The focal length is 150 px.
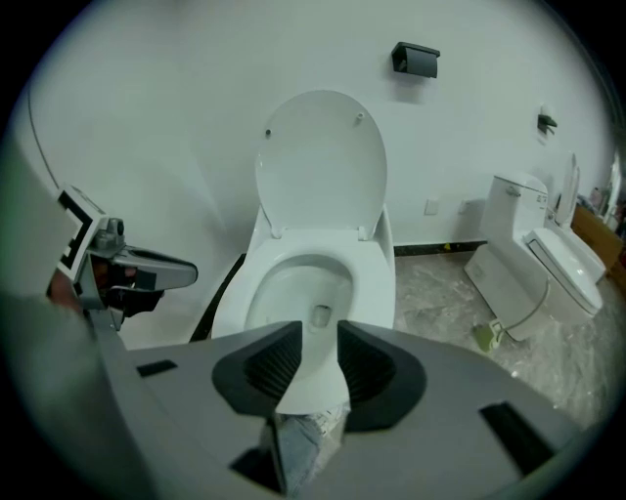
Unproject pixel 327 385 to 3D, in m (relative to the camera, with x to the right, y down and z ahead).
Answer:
(0.014, 0.210, 0.178)

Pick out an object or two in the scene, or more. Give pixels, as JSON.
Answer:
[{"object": "black box", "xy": [415, 60]}]

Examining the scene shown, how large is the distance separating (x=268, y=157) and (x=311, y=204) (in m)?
0.188

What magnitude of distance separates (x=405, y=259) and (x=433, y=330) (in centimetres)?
48.3

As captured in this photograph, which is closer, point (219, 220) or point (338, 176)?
point (338, 176)

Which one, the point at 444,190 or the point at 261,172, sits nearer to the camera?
the point at 261,172

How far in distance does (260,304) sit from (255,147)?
2.234 ft

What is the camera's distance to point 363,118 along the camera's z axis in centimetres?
27.6

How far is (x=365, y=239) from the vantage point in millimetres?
384

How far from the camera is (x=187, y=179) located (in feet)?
1.888

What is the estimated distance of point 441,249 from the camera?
2.777 ft

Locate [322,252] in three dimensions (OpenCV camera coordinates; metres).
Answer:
(0.011, 0.010, 0.384)

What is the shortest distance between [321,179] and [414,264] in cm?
81.6

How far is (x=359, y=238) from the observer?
0.385 m

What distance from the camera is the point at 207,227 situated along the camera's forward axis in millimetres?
738

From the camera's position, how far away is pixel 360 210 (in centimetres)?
38.2

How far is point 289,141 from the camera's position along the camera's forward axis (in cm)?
34.6

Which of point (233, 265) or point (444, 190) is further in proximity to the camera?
point (233, 265)
